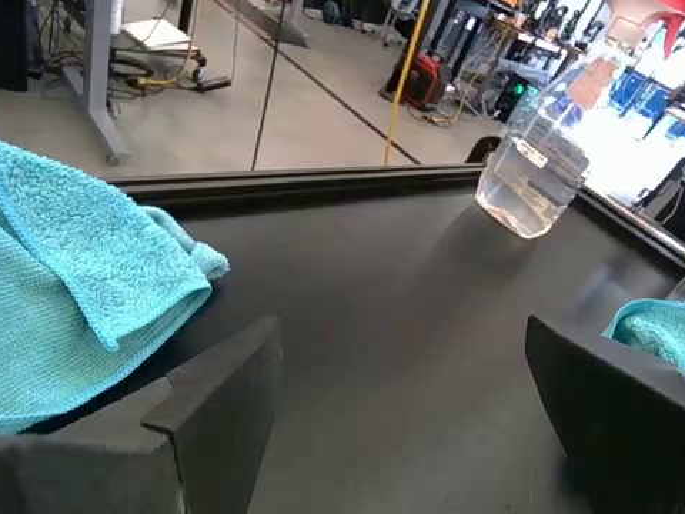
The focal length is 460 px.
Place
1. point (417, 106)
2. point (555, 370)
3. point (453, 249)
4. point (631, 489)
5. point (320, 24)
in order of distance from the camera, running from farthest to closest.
1. point (320, 24)
2. point (417, 106)
3. point (453, 249)
4. point (555, 370)
5. point (631, 489)

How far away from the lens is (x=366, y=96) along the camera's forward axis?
365.9 cm

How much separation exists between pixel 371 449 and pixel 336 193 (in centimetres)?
26.8

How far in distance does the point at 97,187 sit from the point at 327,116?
293.5cm

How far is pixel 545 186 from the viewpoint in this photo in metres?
0.50

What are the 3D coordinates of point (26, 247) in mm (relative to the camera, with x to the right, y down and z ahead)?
(-139, -4, 207)

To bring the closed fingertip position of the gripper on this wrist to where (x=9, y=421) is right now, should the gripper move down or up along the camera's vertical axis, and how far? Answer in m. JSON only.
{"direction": "down", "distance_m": 0.042}

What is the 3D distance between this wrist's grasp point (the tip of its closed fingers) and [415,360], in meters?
0.21

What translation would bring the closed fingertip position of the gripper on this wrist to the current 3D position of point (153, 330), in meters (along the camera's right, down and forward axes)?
(-0.105, 0.015, 0.116)

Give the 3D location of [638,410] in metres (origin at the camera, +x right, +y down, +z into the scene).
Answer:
(0.044, 0.023, 0.067)

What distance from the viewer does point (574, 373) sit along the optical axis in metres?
0.08

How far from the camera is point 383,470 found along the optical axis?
0.768ft

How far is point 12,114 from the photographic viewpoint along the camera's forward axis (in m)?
1.79

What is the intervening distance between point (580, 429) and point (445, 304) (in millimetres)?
294

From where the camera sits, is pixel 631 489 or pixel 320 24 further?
pixel 320 24

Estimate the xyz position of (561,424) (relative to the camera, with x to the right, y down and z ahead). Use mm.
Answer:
(43, 33, 89)

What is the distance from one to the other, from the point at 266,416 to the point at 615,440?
64 millimetres

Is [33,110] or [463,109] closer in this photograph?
[33,110]

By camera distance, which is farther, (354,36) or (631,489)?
(354,36)

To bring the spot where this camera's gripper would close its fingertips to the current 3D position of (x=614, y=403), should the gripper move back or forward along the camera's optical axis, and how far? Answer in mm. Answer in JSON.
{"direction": "back", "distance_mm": 37}

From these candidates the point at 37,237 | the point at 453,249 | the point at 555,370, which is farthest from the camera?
the point at 453,249

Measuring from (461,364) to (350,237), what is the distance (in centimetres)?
14.3

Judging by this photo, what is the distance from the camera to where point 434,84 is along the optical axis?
3565 mm

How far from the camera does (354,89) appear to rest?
3736 millimetres

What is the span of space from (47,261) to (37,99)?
2.18m

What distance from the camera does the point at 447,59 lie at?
147.05 inches

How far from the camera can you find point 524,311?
1.334 ft
